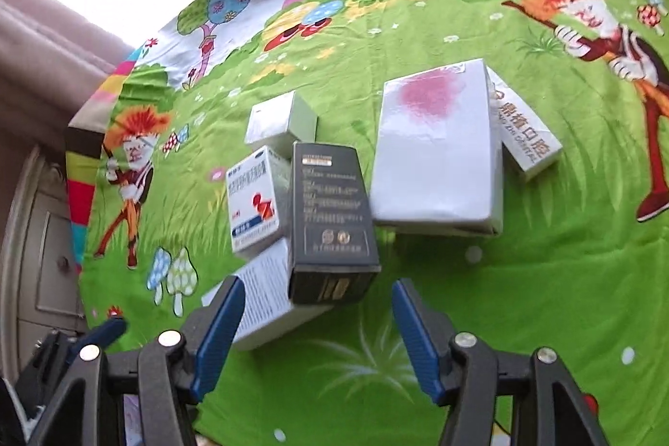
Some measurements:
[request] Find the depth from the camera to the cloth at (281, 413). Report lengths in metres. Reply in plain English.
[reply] Measured from the camera, the cloth at (281, 413) is 0.168 metres away.
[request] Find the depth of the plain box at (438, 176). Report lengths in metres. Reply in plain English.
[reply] Measured from the camera, the plain box at (438, 176) is 0.129 metres away.
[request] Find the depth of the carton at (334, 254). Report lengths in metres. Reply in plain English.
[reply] Measured from the camera, the carton at (334, 254) is 0.122 metres away.
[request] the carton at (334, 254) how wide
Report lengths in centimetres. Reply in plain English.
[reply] From the image, the width of the carton at (334, 254) is estimated at 3.8 centimetres.
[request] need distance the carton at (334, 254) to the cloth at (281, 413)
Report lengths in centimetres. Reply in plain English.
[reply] A straight line from the carton at (334, 254) to the cloth at (281, 413) would be 13.8 centimetres long.
